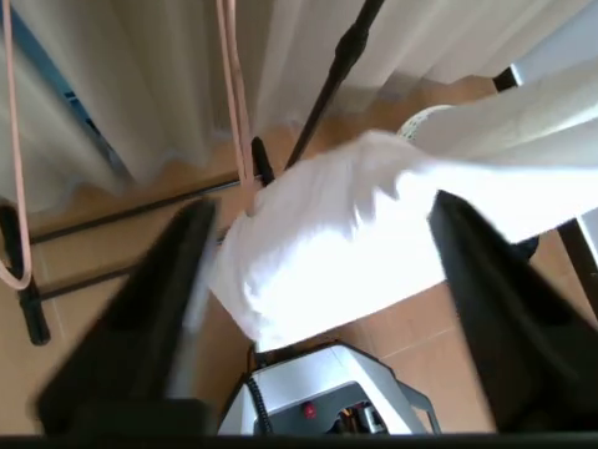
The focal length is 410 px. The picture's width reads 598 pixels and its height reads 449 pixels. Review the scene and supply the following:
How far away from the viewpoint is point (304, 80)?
43.90 inches

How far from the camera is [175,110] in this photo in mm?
961

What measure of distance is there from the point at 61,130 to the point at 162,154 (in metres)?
0.42

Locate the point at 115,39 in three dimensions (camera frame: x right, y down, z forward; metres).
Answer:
(-0.323, -0.325, 0.703)

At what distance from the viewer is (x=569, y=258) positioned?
1480 millimetres

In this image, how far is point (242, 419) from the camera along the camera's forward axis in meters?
0.90

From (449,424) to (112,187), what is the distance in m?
1.25

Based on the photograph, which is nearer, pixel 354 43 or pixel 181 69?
pixel 354 43

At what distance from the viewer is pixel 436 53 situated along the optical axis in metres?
1.24

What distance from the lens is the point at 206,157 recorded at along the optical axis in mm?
1262

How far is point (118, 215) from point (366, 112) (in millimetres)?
897

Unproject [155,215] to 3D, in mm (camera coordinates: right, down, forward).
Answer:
(-442, -30, 1238)

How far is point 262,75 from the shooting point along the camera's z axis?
3.026 ft

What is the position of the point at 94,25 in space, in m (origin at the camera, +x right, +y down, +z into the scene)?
(-0.328, -0.318, 0.639)

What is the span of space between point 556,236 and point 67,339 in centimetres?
165.3

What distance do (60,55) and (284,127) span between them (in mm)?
828

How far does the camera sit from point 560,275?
146.1cm

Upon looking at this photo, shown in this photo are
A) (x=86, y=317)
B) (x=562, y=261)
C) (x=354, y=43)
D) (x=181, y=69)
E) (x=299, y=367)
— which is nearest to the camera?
(x=354, y=43)

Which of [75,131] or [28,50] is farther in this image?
[75,131]

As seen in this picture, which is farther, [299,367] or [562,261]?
[562,261]

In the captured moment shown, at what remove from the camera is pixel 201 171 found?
1.29 m

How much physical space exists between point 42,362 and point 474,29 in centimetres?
150.9

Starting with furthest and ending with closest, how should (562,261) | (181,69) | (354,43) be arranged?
(562,261) → (181,69) → (354,43)
